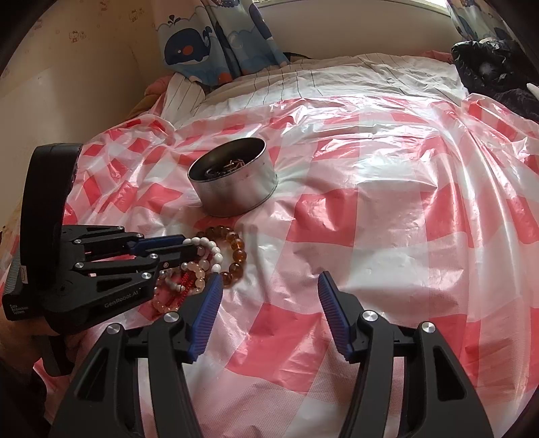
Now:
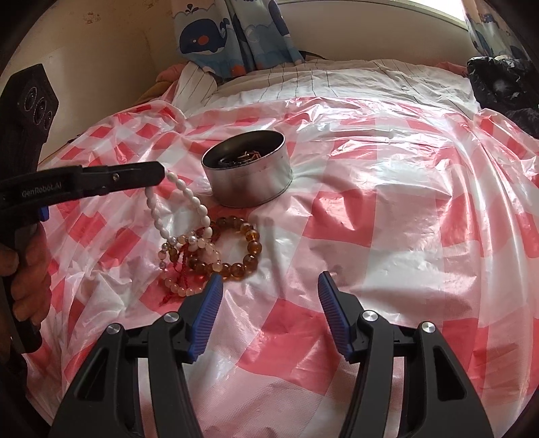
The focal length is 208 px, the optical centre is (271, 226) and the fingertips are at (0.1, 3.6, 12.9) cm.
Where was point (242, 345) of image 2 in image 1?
[230, 348]
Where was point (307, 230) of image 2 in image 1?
[290, 234]
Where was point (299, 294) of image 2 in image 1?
[284, 297]
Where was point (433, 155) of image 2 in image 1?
[417, 147]
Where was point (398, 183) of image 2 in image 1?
[380, 179]
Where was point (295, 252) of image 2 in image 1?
[279, 257]
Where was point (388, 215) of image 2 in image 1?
[371, 213]
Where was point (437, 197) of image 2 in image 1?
[422, 189]
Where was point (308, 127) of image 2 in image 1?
[292, 130]
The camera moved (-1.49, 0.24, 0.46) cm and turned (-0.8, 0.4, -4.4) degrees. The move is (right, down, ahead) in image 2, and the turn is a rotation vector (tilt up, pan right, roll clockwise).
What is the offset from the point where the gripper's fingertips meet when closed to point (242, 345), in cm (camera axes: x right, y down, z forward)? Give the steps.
Match in image 1: (230, 348)
Lens distortion: too large to triangulate
Depth by eye ≈ 11.0 cm
Right of the camera ≈ -1.8 cm
Down from the camera ≈ 7.2 cm
From the fingertips = (right, down, depth) - fingertips = (-1.8, 7.2, 11.0) - (0.1, 3.6, 12.9) = (-1.9, 3.6, -1.9) cm
Between the fingers? no
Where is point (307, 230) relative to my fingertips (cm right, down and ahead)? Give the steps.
Match in image 1: (290, 234)
Lens distortion: small
Corrected for the turn = (290, 234) rotated by (0.8, -0.4, 4.4) degrees = (288, 232)
Shift in x = 288 - 307 = -19 px
Pixels from centre = 288 - 271 = 17 px
Depth = (focal length * move right - pixels from centre * move ahead) / shift = (208 * (-1.49) - 17 * 0.46) / (-19) = (-309.92 - 7.82) / (-19) = -317.74 / (-19) = 16.7 cm
Right of the camera = (x - centre x) * depth / focal length = (307 - 271) * 16.7 / 208 = 2.9 cm
Down from the camera = (y - centre y) * depth / focal length = (230 - 226) * 16.7 / 208 = 0.3 cm
From the fingertips = (right, down, depth) - fingertips = (2.9, 0.3, 16.7) - (0.1, 3.6, 12.9) = (2.8, -3.3, 3.8) cm
Between the fingers? no
